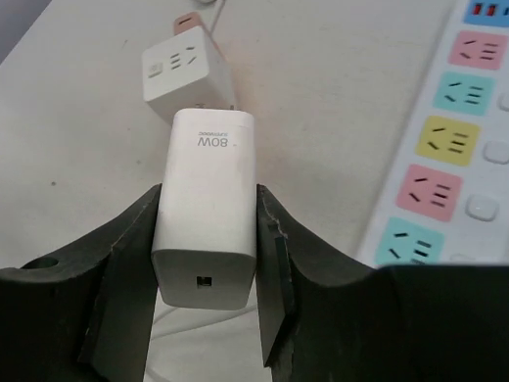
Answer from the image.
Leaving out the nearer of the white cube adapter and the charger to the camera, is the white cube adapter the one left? Yes.
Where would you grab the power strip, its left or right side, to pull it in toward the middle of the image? Left.
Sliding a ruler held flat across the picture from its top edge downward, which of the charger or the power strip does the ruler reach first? The power strip.
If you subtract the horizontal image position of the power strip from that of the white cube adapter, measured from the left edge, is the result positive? No.
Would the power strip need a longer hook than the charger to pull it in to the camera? Yes.
